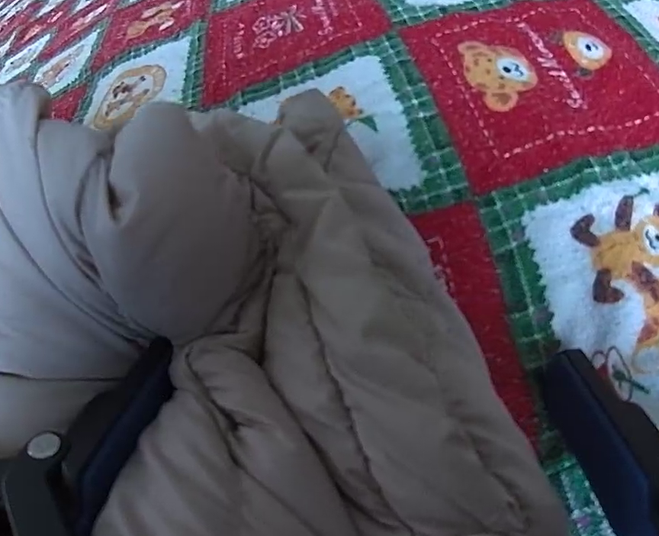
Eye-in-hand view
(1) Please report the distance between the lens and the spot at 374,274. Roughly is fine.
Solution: Maybe 9 cm.
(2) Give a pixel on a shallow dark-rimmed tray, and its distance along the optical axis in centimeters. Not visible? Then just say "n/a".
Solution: n/a
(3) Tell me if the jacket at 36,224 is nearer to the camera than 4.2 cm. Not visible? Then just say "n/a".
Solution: no
